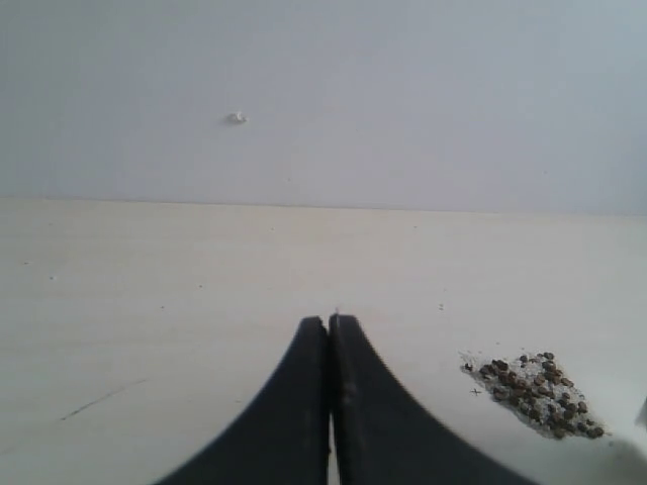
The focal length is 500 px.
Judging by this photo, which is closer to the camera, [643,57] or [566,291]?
[566,291]

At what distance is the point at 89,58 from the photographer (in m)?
0.559

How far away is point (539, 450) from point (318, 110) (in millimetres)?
470

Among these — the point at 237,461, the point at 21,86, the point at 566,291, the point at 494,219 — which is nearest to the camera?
the point at 237,461

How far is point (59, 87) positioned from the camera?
0.565m

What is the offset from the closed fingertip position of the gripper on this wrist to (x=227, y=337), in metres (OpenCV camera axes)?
(-0.085, 0.073, 0.322)

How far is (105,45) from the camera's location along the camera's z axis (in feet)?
1.831

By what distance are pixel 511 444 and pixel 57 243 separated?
1.562 feet

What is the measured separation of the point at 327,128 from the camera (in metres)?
0.698

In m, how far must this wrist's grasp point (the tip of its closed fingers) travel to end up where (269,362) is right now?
0.315

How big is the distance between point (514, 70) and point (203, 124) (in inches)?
18.22

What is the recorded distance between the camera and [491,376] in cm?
45.6

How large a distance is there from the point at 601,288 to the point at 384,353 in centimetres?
41.3

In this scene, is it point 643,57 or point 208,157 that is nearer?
point 208,157

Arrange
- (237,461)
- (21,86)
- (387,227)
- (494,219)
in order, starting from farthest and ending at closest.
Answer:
(494,219) → (387,227) → (21,86) → (237,461)

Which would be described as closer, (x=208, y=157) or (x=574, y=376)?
(x=574, y=376)

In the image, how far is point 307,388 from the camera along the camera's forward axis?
0.084 metres

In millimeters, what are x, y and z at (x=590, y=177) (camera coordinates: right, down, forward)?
(486, -77, 907)

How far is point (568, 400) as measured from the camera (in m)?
0.442

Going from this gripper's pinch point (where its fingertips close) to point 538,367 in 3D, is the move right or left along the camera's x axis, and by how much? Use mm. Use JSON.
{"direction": "right", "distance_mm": 204}

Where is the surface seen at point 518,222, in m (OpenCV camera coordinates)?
(0.334, 0.005, 0.852)

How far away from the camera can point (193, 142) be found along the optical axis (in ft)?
2.120

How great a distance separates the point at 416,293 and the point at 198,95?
0.357 meters

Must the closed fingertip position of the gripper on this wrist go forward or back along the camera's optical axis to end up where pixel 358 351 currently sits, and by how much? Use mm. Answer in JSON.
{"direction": "back", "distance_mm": 23}

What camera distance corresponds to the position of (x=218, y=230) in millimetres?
628

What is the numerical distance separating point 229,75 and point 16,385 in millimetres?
410

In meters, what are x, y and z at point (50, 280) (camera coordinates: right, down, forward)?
(-0.256, 0.057, 0.473)
